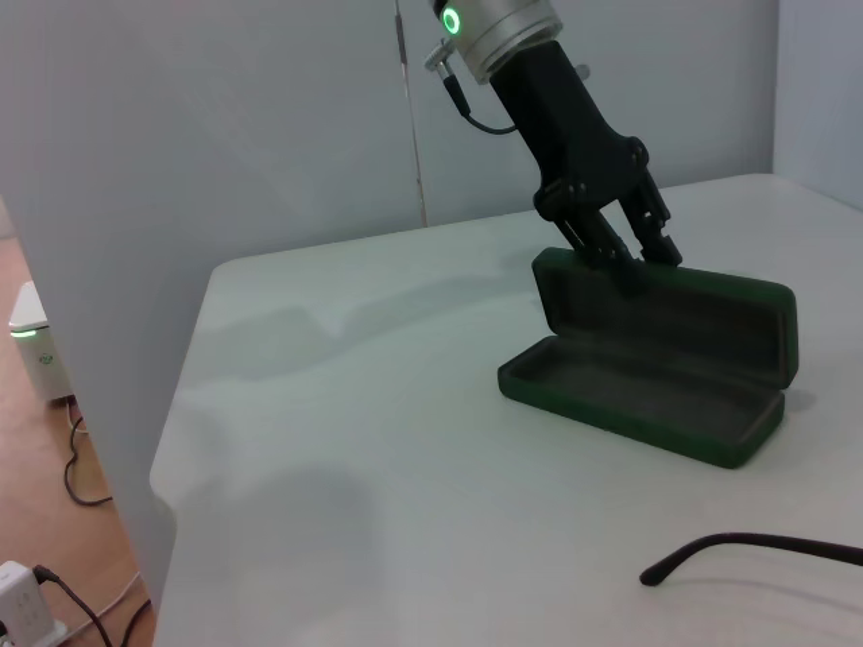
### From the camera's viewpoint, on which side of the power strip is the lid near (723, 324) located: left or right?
right

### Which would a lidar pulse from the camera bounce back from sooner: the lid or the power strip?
the lid

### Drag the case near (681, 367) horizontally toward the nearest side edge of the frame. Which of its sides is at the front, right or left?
right

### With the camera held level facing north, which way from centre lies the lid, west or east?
east

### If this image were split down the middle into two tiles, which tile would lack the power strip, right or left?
right

